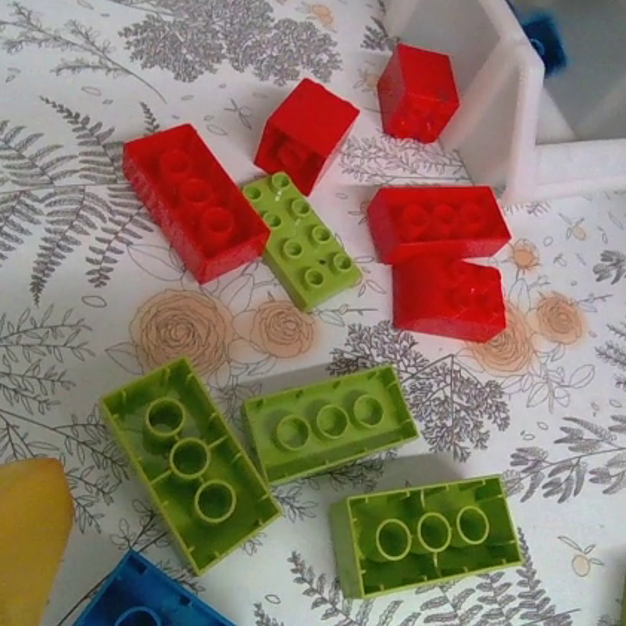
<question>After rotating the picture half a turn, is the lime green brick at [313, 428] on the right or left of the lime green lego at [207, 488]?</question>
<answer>left</answer>
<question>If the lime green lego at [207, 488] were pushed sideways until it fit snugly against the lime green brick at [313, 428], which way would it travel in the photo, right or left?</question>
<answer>right</answer>
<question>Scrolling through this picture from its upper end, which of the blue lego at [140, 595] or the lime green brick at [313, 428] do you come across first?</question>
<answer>the lime green brick</answer>
